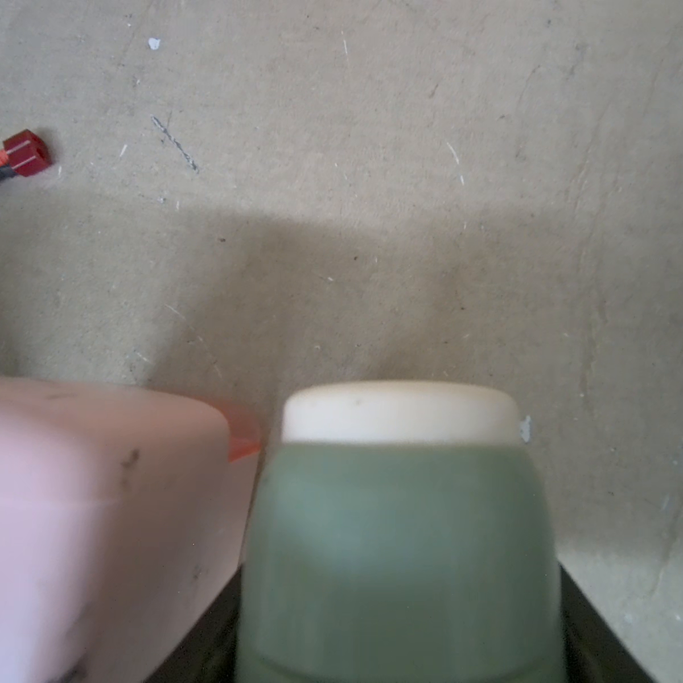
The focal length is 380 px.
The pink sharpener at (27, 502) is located 2.9in from the end effector's fingertips.
